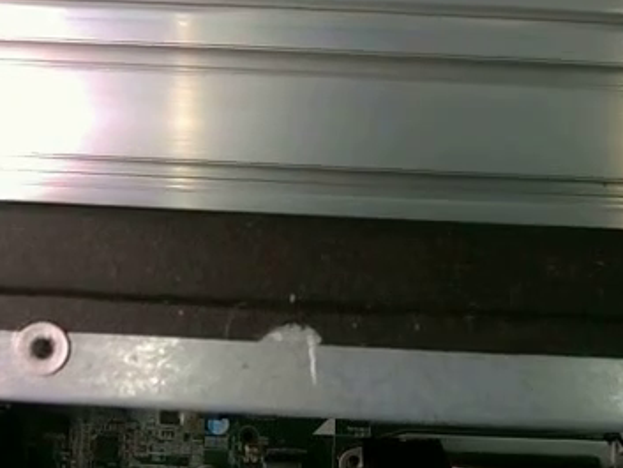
For this image, determine the depth of pixel [249, 354]. I need it in millimetres. Roughly is fine. around 66 millimetres
distance pixel [249, 354] and pixel [399, 251]
I need it in millimetres. Roughly is fine. around 17 millimetres
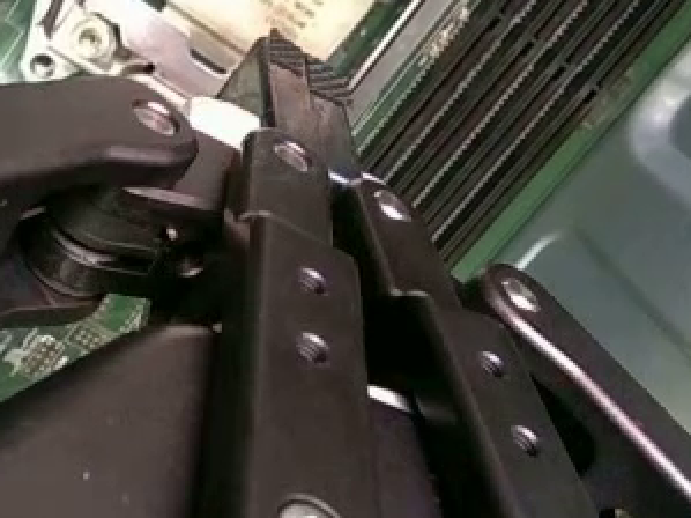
For this image, determine the depth of pixel [19, 63]. I need it in millimetres. Roughly is fine. around 189 millimetres
distance pixel [652, 479] and pixel [618, 477]
I need it in millimetres. Roughly is fine. around 4 millimetres
